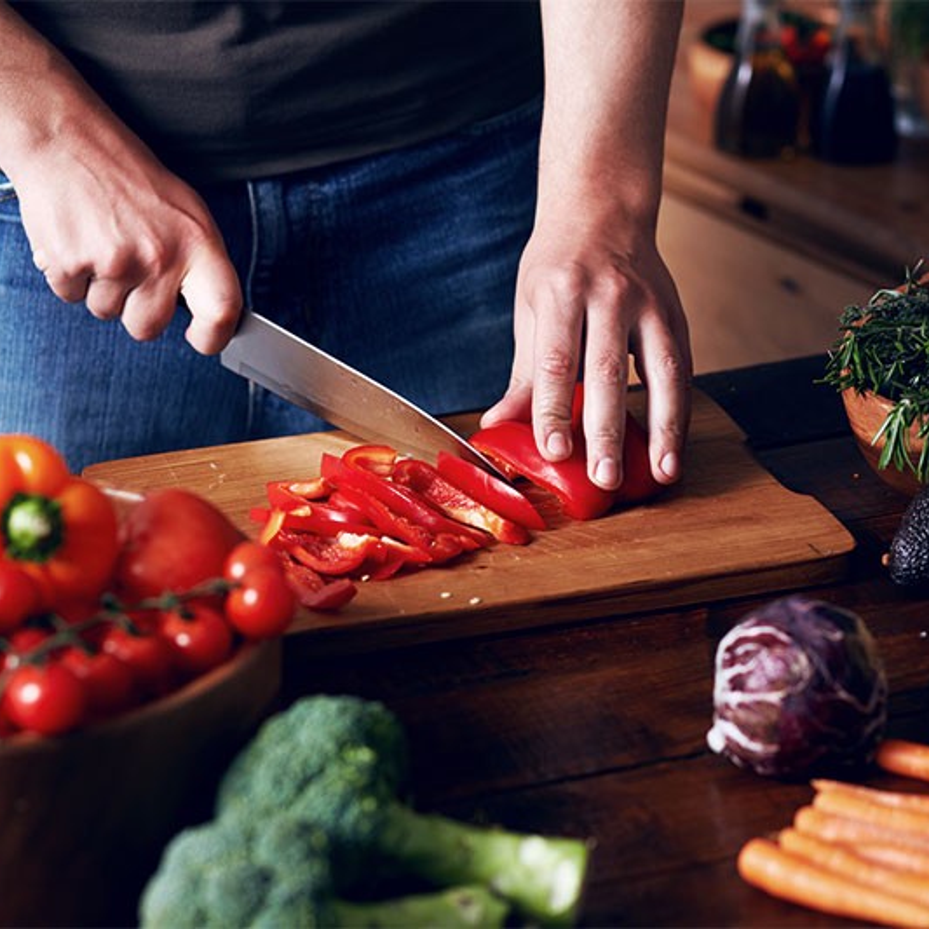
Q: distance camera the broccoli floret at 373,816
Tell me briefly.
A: The broccoli floret at 373,816 sits 110.4 centimetres from the camera.
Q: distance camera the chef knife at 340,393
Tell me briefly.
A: The chef knife at 340,393 sits 150.6 centimetres from the camera.
